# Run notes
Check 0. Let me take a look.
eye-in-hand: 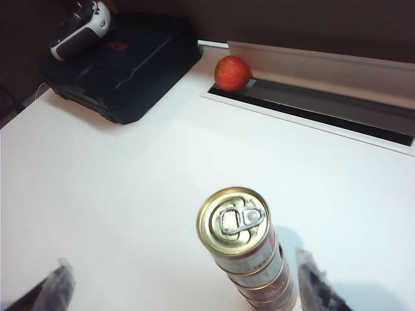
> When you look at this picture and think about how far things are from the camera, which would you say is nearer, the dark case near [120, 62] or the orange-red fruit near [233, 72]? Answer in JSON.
{"value": "orange-red fruit"}
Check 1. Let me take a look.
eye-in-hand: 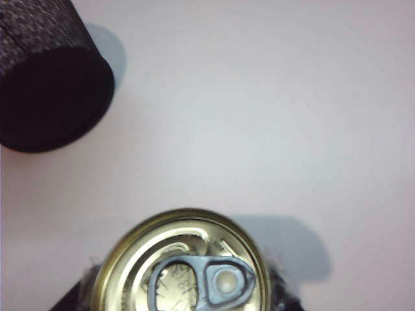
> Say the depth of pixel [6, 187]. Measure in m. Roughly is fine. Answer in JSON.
{"value_m": 0.17}
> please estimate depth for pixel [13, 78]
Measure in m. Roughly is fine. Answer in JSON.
{"value_m": 0.18}
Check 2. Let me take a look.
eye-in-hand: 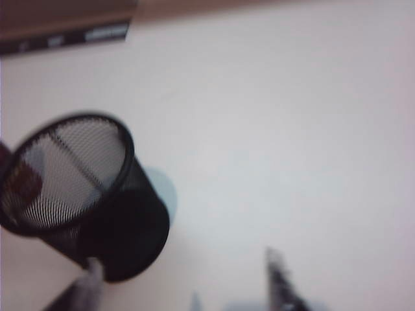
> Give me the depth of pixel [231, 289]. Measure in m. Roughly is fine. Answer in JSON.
{"value_m": 0.22}
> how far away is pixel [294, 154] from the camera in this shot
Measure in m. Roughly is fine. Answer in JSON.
{"value_m": 0.28}
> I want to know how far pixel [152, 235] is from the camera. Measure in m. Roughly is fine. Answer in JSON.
{"value_m": 0.25}
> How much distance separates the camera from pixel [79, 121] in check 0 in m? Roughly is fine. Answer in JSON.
{"value_m": 0.74}
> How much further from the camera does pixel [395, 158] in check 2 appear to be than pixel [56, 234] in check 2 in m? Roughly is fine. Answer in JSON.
{"value_m": 0.10}
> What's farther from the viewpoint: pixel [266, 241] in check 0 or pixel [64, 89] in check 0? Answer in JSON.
{"value": "pixel [64, 89] in check 0"}
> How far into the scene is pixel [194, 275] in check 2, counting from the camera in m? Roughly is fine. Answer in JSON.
{"value_m": 0.23}
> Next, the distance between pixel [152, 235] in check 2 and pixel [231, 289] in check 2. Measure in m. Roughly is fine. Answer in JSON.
{"value_m": 0.08}
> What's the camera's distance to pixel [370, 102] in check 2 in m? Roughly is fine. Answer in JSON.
{"value_m": 0.30}
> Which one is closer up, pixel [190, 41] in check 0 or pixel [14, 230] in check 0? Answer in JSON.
{"value": "pixel [14, 230] in check 0"}
